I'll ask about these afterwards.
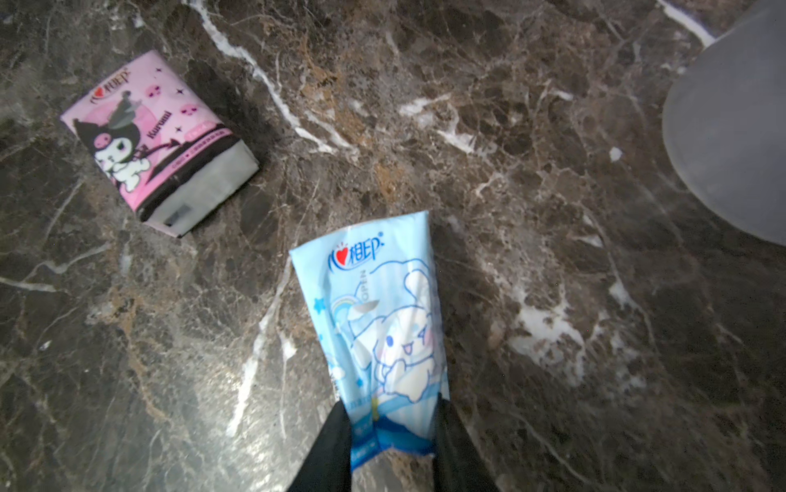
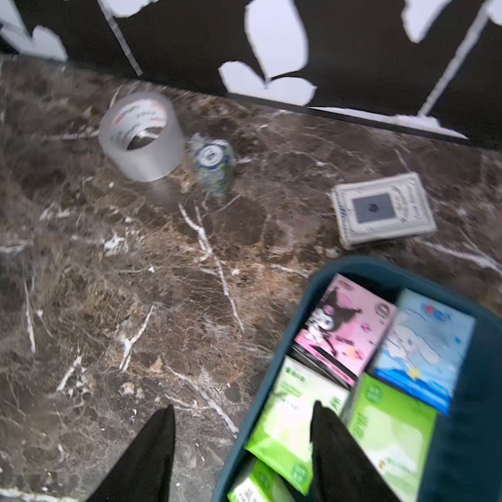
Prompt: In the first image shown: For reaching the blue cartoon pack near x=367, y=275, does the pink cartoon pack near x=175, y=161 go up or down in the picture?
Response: Down.

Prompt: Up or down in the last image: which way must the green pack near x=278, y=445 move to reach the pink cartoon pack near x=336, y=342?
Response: Up.

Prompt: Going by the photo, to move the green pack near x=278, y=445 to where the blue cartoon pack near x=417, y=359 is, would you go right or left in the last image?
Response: Right.

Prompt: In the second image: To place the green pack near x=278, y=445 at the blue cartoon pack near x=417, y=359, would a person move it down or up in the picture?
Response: Up.

